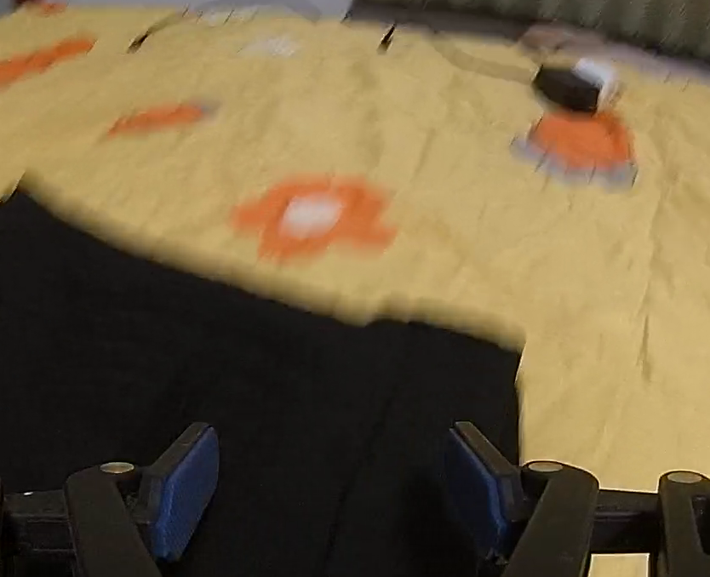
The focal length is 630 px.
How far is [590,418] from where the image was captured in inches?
10.14

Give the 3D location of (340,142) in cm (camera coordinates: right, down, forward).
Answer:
(-1.1, -10.8, 46.2)

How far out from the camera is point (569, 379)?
27.9cm

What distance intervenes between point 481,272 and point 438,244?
0.110 ft

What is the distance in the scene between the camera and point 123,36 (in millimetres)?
696

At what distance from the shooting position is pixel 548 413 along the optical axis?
0.259 m

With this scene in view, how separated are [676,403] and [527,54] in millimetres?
543

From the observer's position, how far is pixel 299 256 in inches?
13.60

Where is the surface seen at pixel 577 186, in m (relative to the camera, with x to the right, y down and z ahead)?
(0.157, -0.072, 0.428)

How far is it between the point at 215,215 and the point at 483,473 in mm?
298

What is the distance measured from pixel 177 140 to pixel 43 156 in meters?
0.105

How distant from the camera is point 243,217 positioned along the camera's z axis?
375 mm

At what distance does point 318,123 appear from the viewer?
1.598 feet

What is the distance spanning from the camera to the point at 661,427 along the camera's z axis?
0.831 ft

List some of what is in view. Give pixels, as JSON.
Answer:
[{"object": "pants", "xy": [169, 382]}]

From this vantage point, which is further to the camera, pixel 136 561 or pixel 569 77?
pixel 569 77

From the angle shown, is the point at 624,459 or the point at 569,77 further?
the point at 569,77

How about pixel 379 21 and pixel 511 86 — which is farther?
pixel 379 21
